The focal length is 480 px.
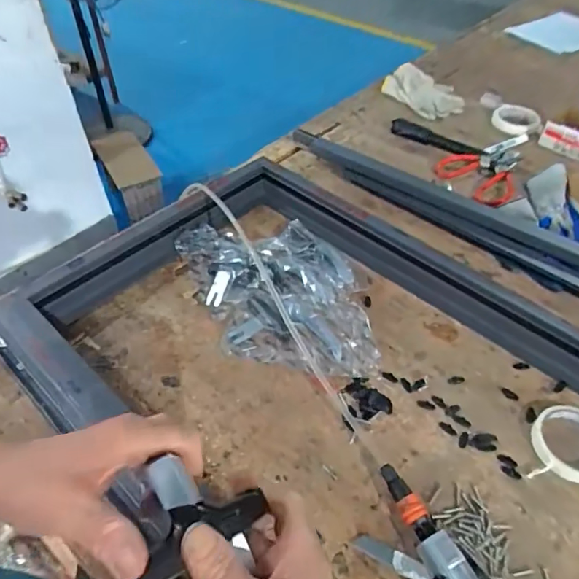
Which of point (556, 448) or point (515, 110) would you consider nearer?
point (556, 448)

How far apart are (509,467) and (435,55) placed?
110.2 cm

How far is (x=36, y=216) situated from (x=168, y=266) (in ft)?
3.392

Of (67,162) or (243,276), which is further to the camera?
(67,162)

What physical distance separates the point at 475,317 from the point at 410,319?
0.309ft

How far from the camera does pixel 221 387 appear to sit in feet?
2.104

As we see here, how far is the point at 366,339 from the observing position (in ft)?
2.187

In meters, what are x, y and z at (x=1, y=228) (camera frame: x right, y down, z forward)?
(-0.924, -0.195, 1.533)

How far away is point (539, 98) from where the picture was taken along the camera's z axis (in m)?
1.238

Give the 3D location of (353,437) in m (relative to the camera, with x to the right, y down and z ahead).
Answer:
(0.078, 0.181, 0.586)

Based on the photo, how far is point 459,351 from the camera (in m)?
0.675

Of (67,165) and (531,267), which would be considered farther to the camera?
(67,165)

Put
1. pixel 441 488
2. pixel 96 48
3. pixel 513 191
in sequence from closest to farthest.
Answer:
pixel 441 488 → pixel 513 191 → pixel 96 48

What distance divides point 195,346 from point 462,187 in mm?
597

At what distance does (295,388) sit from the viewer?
63.7cm

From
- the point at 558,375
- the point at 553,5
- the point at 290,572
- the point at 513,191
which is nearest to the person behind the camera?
the point at 290,572

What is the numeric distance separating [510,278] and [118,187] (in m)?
1.592

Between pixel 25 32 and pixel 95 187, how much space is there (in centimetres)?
48.8

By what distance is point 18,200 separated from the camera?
4.930 feet

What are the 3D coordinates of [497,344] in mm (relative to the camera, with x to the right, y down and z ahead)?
(297, 79, 683)

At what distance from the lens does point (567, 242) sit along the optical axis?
0.769 metres

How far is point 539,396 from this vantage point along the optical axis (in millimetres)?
624

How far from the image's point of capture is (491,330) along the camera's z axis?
2.281ft
